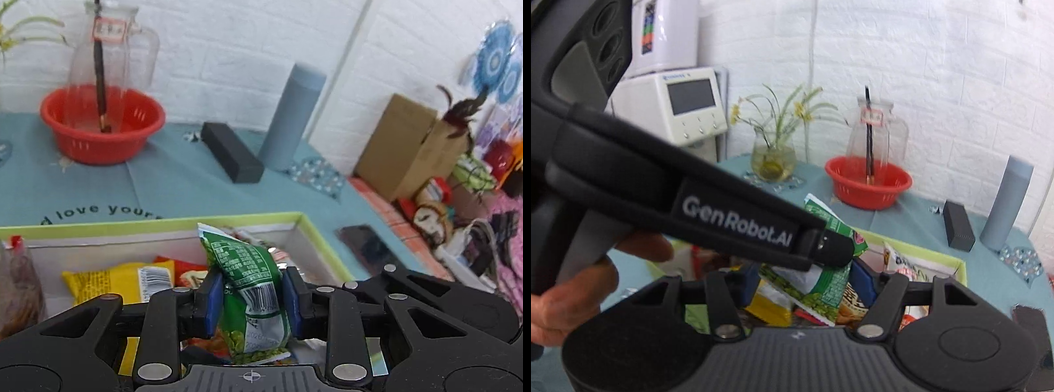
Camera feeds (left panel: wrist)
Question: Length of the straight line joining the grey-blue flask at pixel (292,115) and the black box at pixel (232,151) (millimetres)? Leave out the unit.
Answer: 115

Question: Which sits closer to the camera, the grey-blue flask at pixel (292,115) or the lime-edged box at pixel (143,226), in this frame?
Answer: lime-edged box

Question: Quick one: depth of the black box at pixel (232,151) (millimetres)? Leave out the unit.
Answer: 518

